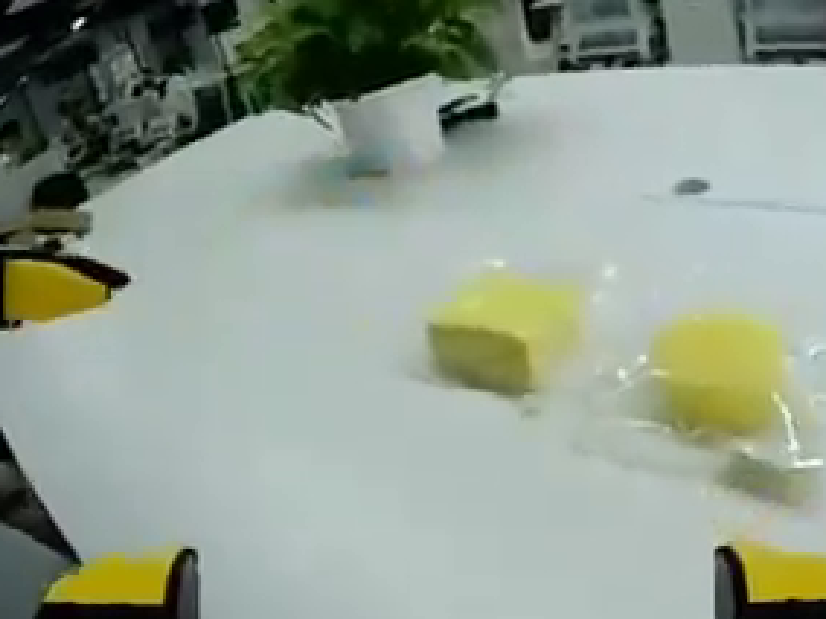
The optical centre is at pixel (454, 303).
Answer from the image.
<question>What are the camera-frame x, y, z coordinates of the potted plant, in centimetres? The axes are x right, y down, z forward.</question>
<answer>-11.5, -31.3, 73.5</answer>
